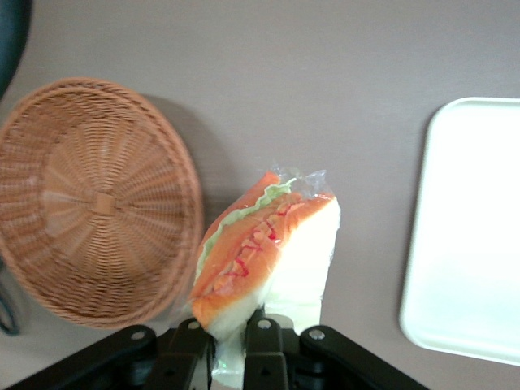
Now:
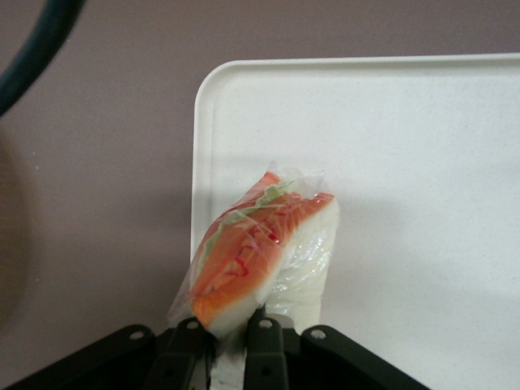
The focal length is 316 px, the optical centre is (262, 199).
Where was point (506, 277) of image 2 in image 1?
out of view
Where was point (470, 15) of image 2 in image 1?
out of view
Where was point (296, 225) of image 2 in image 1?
moved
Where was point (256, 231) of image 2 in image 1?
moved
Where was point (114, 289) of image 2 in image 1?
hidden
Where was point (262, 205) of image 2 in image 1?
moved
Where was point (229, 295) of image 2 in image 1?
moved
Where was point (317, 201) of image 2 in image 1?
moved
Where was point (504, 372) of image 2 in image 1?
out of view
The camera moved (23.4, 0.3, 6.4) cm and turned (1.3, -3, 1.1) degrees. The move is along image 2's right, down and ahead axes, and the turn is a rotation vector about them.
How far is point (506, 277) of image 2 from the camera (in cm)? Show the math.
Same point in image 1: out of view, so can't triangulate
Depth ≈ 20.8 cm
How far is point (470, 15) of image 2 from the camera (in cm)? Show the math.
Same point in image 1: out of view, so can't triangulate
Depth ≈ 19.9 cm
